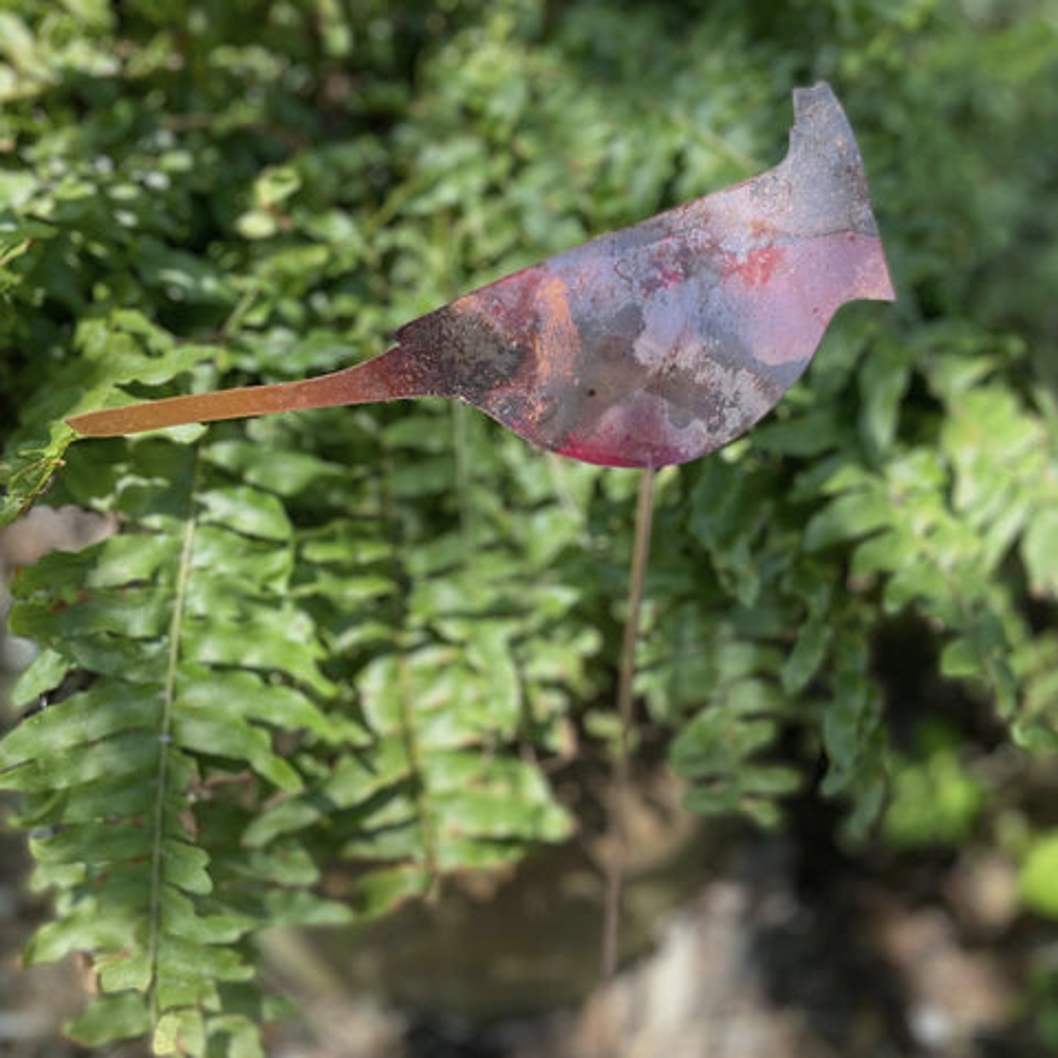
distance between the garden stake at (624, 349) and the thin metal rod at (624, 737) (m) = 0.10
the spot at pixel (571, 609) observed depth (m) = 0.46
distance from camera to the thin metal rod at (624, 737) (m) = 0.40
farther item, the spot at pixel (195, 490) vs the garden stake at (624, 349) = spot at pixel (195, 490)
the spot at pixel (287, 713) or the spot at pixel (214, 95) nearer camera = spot at pixel (287, 713)
